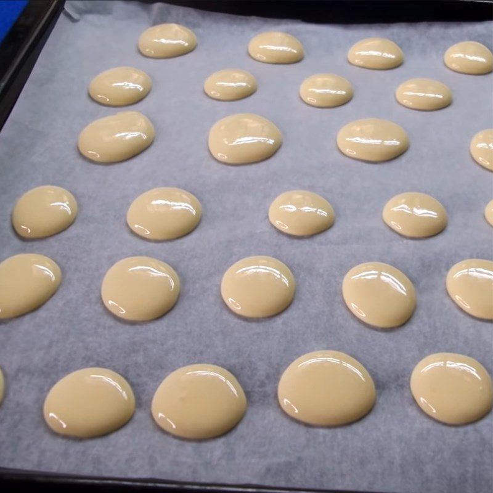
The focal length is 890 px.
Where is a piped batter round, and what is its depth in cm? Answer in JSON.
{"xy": [326, 389], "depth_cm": 40.0}
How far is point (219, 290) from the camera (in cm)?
44.7
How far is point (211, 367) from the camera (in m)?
0.408
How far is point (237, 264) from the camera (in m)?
0.454
